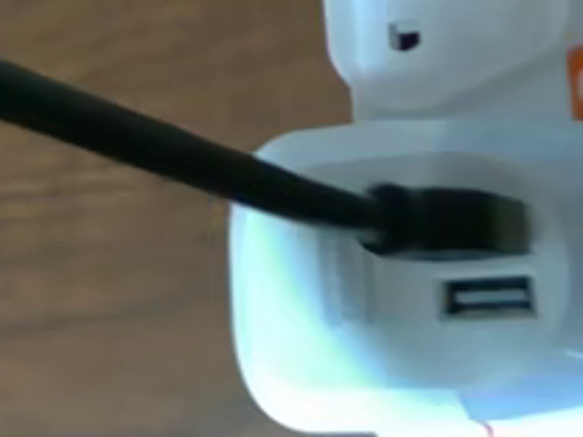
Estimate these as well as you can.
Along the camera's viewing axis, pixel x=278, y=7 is 21.6 centimeters out.
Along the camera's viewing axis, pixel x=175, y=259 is 22.5 centimeters out.
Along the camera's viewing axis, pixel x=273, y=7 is 21.6 centimeters out.
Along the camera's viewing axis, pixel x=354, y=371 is 14.6 centimeters out.
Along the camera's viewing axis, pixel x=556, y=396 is 13.8 centimeters out.
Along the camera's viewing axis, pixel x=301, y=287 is 15.0 centimeters out.
